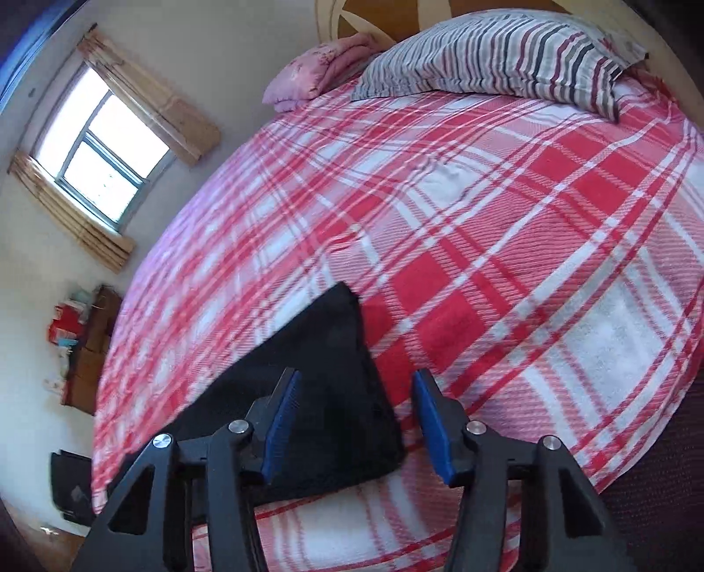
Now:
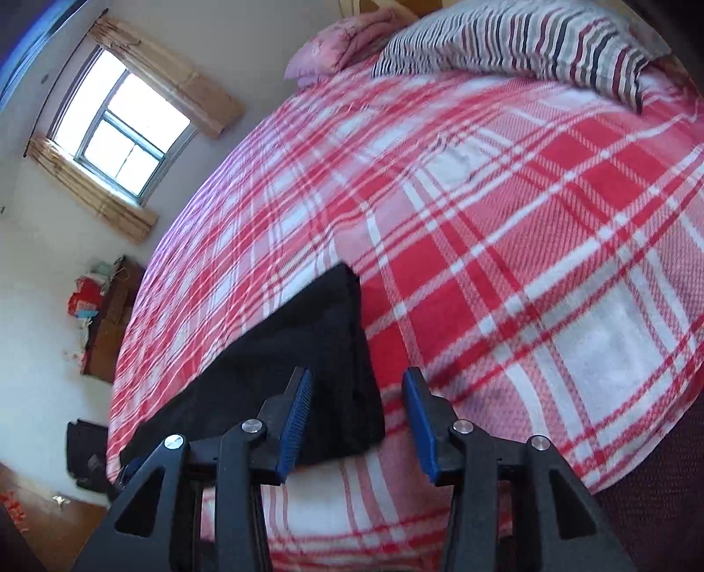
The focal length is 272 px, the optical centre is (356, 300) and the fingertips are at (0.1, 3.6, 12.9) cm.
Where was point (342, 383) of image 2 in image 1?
[351, 401]
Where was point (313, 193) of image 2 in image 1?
[298, 217]
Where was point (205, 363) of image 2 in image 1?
[194, 393]
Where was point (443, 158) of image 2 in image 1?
[434, 177]
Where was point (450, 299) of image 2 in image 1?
[458, 310]
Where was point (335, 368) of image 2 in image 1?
[341, 388]
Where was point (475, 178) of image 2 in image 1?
[468, 195]
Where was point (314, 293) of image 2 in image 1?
[316, 313]
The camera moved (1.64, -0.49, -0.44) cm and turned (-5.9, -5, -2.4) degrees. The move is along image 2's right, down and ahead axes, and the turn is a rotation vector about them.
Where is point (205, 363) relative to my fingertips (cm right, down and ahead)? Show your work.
Same point in image 1: (194, 393)
Lens distortion: too large to triangulate
Depth by eye: about 30.7 cm
Right of the camera: about -19.6 cm
Down from the camera: about 8.2 cm
From the fingertips = (right, down, depth) - fingertips = (-19.6, 8.2, 30.7) - (0.1, 3.6, 12.9) = (-19.7, 4.6, 17.8) cm
Between the fingers? no
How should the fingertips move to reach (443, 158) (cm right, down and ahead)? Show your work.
Same point in image 1: (434, 177)
Lens distortion: too large to triangulate
Depth by eye: about 20.0 cm
Right of the camera: about 7.4 cm
Down from the camera: about -12.1 cm
From the fingertips = (right, down, depth) - fingertips = (7.4, -12.1, 20.0) - (0.1, 3.6, 12.9) = (7.3, -15.7, 7.1) cm
Between the fingers? no
